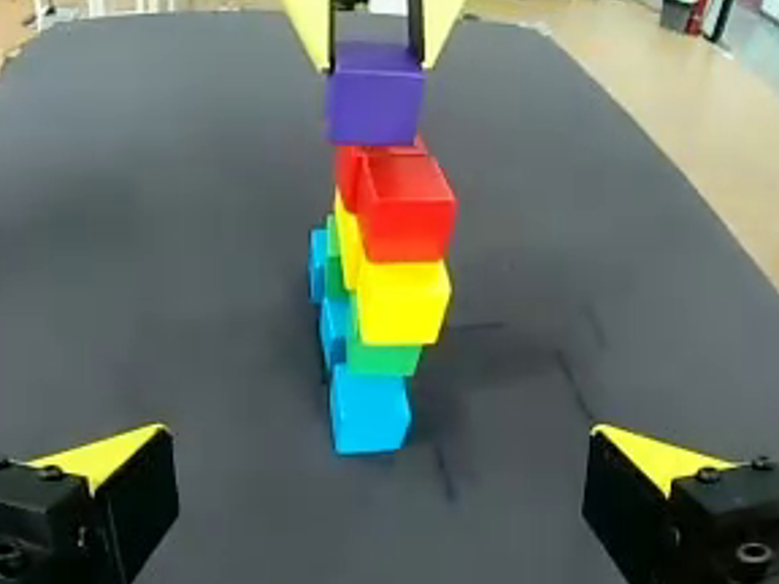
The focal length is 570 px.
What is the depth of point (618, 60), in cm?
302.3
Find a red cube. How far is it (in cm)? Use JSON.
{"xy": [404, 212], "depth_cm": 20.1}
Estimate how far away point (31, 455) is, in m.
0.211
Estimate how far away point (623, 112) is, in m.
0.586
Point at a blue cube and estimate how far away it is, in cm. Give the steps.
Pixel: (369, 404)
Opposite edges: (331, 408), (409, 408)
Span in pixels = 409 − 331 = 78 px
True span ≈ 3.3 cm
Depth = focal length × true span / span in pixels = 570 × 3.3 / 78 = 24.1 cm
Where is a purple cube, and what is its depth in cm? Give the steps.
Pixel: (374, 79)
Opposite edges: (375, 44), (375, 144)
Span in pixels = 144 − 44 = 100 px
True span ≈ 3.6 cm
Depth = focal length × true span / span in pixels = 570 × 3.6 / 100 = 20.5 cm
